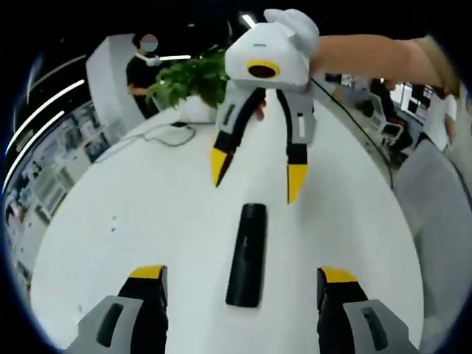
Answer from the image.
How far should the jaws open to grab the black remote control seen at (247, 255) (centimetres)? Roughly 4.1cm.
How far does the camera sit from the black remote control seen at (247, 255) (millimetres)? Somewhere near 186mm.
